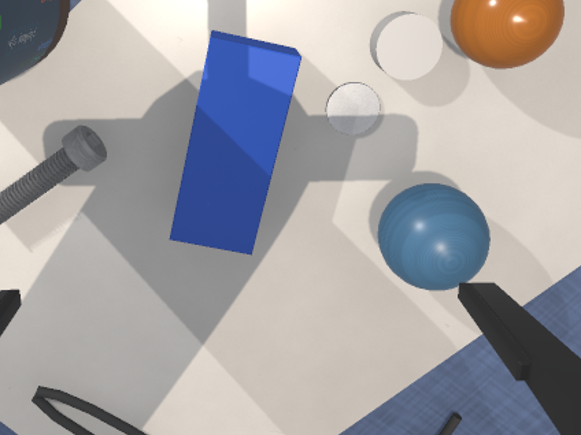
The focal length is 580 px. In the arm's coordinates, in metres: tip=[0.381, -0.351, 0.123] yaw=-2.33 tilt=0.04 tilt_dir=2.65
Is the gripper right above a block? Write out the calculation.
Block: at (235, 141)
Where the gripper would land: (234, 149)
Offset right in the picture: about 0.000 m
Offset up in the picture: about 0.003 m
Picture right, in the arm's axes = (cos(yaw), sin(yaw)) = (cos(-2.33), sin(-2.33)) = (-0.688, -0.725)
Picture up, in the arm's axes = (-sin(yaw), cos(yaw)) = (0.725, -0.688)
Move = offset right * picture right + offset up * picture up = 0.000 * (-0.688, -0.725) + 0.003 * (0.725, -0.688) = (0.002, -0.002) m
Goal = tip + move = (0.381, -0.351) + (0.002, -0.002) = (0.383, -0.353) m
Length of the move = sqrt(0.002^2 + (-0.002)^2) = 0.003 m
Lined up (within 0.02 m)? 0.003 < 0.02, so yes
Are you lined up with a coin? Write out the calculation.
Coin: at (352, 108)
Where the gripper would land: (234, 149)
Offset right in the picture: about 0.053 m
Offset up in the picture: about 0.010 m
Picture right, in the arm's axes = (cos(yaw), sin(yaw)) = (cos(-2.33), sin(-2.33)) = (-0.688, -0.725)
Picture up, in the arm's axes = (-sin(yaw), cos(yaw)) = (0.725, -0.688)
Move = offset right * picture right + offset up * picture up = 0.053 * (-0.688, -0.725) + 0.010 * (0.725, -0.688) = (-0.029, -0.045) m
Goal = tip + move = (0.381, -0.351) + (-0.029, -0.045) = (0.352, -0.396) m
Length of the move = sqrt((-0.029)^2 + (-0.045)^2) = 0.054 m
Lined up (within 0.02 m)? 0.054 >= 0.02, so no
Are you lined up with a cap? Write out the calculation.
Cap: at (406, 45)
Where the gripper would land: (234, 149)
Offset right in the picture: about 0.070 m
Offset up in the picture: about 0.038 m
Picture right, in the arm's axes = (cos(yaw), sin(yaw)) = (cos(-2.33), sin(-2.33)) = (-0.688, -0.725)
Picture up, in the arm's axes = (-sin(yaw), cos(yaw)) = (0.725, -0.688)
Move = offset right * picture right + offset up * picture up = 0.070 * (-0.688, -0.725) + 0.038 * (0.725, -0.688) = (-0.021, -0.077) m
Goal = tip + move = (0.381, -0.351) + (-0.021, -0.077) = (0.360, -0.428) m
Length of the move = sqrt((-0.021)^2 + (-0.077)^2) = 0.080 m
Lined up (within 0.02 m)? 0.080 >= 0.02, so no
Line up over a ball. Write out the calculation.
Ball: at (433, 237)
Where the gripper would land: (234, 149)
Offset right in the picture: about 0.078 m
Offset up in the picture: about -0.032 m
Picture right, in the arm's axes = (cos(yaw), sin(yaw)) = (cos(-2.33), sin(-2.33)) = (-0.688, -0.725)
Picture up, in the arm's axes = (-sin(yaw), cos(yaw)) = (0.725, -0.688)
Move = offset right * picture right + offset up * picture up = 0.078 * (-0.688, -0.725) + (-0.032) * (0.725, -0.688) = (-0.077, -0.035) m
Goal = tip + move = (0.381, -0.351) + (-0.077, -0.035) = (0.304, -0.386) m
Length of the move = sqrt((-0.077)^2 + (-0.035)^2) = 0.085 m
Lined up to begin with (within 0.02 m)? 0.085 >= 0.02, so no
